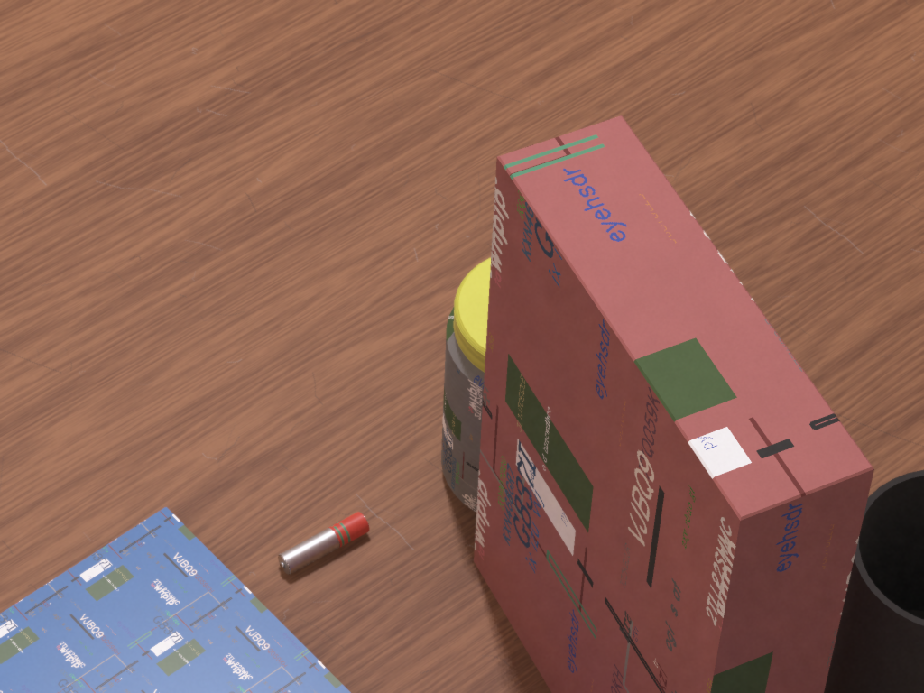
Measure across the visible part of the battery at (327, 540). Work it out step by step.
Real span ≈ 4.6 cm
Edge pixels: (280, 566), (366, 519)
Span in pixels = √((366 - 280)² + (566 - 519)²) = 98 px
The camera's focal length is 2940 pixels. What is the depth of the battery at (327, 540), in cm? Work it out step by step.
Distance = focal length × real span / span in pixels = 2940 × 4.6 / 98 = 138.0 cm
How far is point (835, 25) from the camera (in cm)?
158.6
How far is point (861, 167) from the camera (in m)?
1.519
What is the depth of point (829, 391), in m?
1.422
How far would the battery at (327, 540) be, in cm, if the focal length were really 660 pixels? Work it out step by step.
Distance = focal length × real span / span in pixels = 660 × 4.6 / 98 = 31.0 cm
